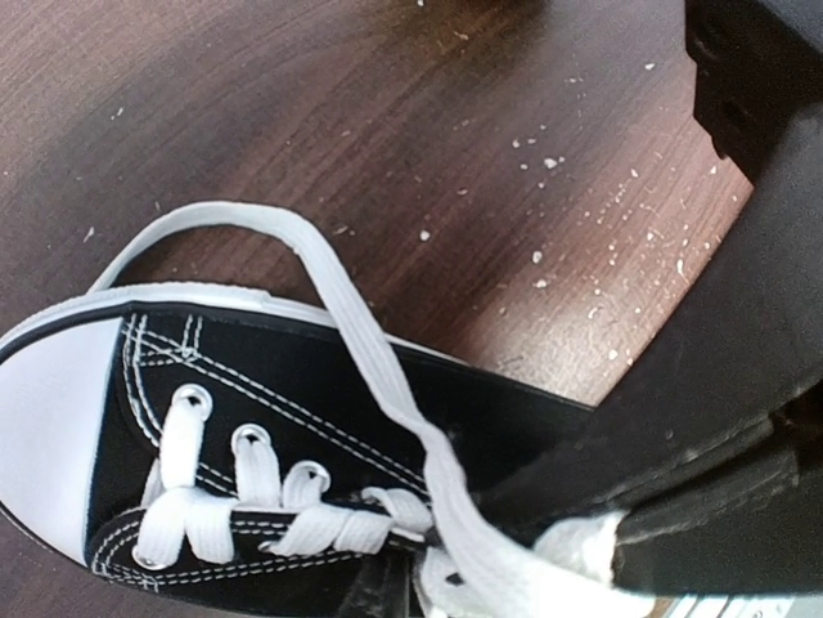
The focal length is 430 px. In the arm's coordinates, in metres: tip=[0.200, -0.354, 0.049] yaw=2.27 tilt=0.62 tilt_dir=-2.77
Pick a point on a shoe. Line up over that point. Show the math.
Shoe: pixel (238, 449)
Spot straight below the gripper: (399, 504)
Gap right in the image ≈ -0.044 m
Gap up in the image ≈ 0.022 m
Image right, in the arm's axes = (cos(yaw), sin(yaw)) = (cos(2.27), sin(2.27)) = (-0.644, 0.765)
Image up, in the arm's axes = (-sin(yaw), cos(yaw)) = (-0.765, -0.644)
Move = gap right × image right + gap up × image up = -0.044 × (-0.644, 0.765) + 0.022 × (-0.765, -0.644) = (0.012, -0.048) m
Target = tip + move = (0.200, -0.354) + (0.012, -0.048) = (0.212, -0.402) m
Length of the move = √(0.012² + (-0.048)²) = 0.049 m
Lined up before moving (within 0.02 m)? 0.049 ≥ 0.02, so no
